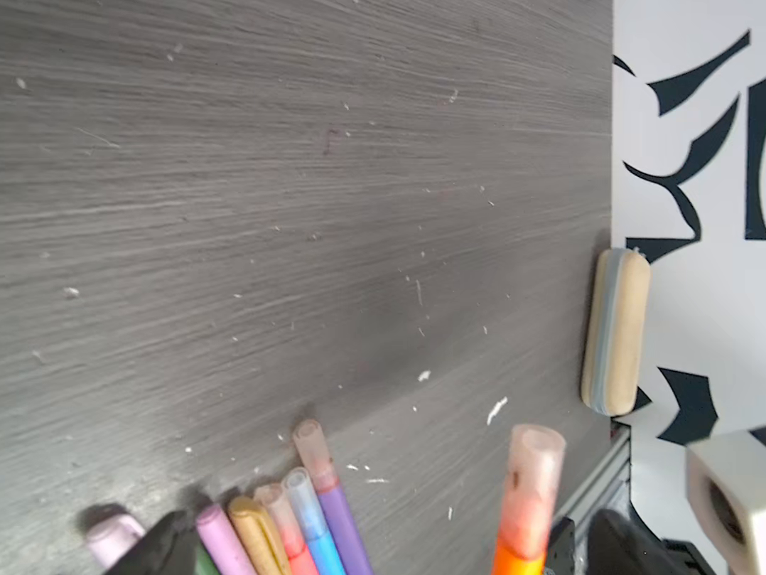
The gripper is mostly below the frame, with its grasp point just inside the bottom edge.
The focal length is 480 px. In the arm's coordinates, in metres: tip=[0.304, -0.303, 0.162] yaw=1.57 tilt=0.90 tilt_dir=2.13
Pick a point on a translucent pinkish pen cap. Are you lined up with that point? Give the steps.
Translucent pinkish pen cap: at (536, 445)
Where the gripper would land if it went straight down: (116, 393)
Gap right in the picture ~ 0.064 m
Gap up in the picture ~ 0.001 m
Picture right, in the arm's axes = (cos(yaw), sin(yaw)) = (cos(1.57), sin(1.57)) = (0.001, 1.000)
Picture up, in the arm's axes = (-sin(yaw), cos(yaw)) = (-1.000, 0.001)
Move = gap right * picture right + gap up * picture up = 0.064 * (0.001, 1.000) + 0.001 * (-1.000, 0.001) = (-0.001, 0.064) m
Target = tip + move = (0.304, -0.303) + (-0.001, 0.064) = (0.303, -0.239) m
Length of the move = sqrt((-0.001)**2 + 0.064**2) = 0.064 m
Lined up (within 0.02 m)? 0.064 >= 0.02, so no
